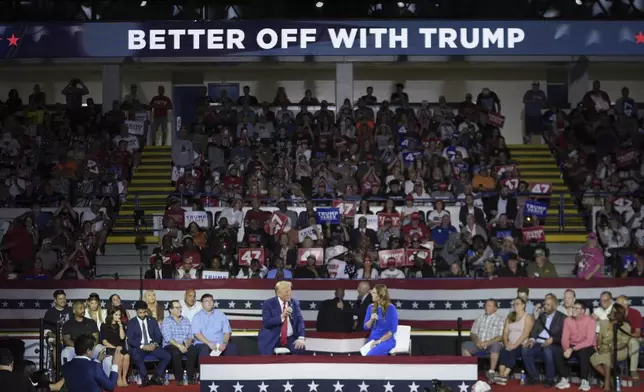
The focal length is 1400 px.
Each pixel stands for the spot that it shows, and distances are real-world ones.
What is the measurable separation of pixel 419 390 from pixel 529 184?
1296 centimetres

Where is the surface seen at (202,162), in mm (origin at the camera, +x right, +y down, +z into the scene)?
(-2637, -739, 30797)

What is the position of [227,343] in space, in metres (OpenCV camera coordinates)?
(-1.48, 2.31, 21.89)

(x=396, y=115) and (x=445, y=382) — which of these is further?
(x=396, y=115)

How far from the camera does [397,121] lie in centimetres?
3259

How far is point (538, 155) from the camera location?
1334 inches

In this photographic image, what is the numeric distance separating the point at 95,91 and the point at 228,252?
12.5m

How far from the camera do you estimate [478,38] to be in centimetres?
3153

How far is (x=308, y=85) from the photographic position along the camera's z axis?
3697cm

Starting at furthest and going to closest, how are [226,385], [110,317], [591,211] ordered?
1. [591,211]
2. [110,317]
3. [226,385]

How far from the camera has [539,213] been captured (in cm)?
2819

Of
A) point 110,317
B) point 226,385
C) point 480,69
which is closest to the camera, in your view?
point 226,385

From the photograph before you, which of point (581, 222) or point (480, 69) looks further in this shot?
point (480, 69)

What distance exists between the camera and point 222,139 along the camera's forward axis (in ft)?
104

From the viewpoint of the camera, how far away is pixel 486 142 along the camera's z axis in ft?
104

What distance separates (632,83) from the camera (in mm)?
37125

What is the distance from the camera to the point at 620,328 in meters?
21.4

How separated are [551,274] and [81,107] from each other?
13934mm

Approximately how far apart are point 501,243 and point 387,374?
27.1 ft

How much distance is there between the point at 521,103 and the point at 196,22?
9.71m

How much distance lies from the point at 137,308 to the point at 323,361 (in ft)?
14.0

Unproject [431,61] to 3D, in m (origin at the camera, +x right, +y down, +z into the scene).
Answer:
(2.68, -3.29, 34.16)
